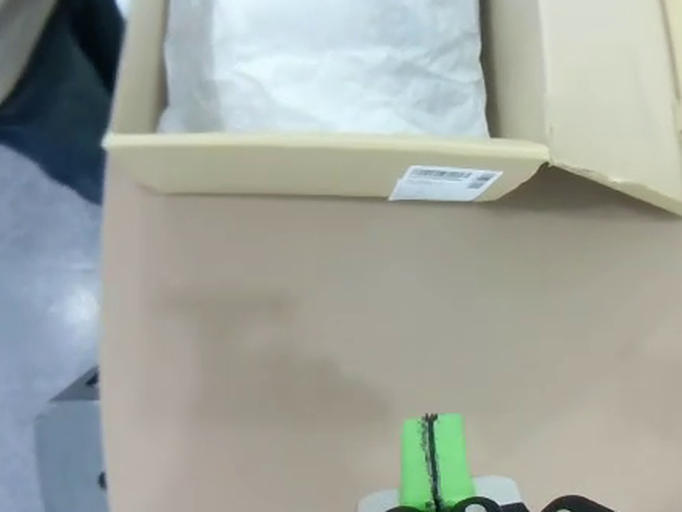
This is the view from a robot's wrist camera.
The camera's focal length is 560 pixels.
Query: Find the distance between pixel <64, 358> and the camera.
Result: approx. 121.5 cm
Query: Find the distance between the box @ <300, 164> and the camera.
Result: approx. 28.4 cm
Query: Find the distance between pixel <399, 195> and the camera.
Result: approx. 35.3 cm
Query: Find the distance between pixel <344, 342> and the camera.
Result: approx. 36.5 cm
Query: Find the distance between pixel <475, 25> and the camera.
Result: approx. 32.5 cm
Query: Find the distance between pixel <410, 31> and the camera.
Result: approx. 30.1 cm
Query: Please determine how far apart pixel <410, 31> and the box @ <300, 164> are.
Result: approx. 10.2 cm
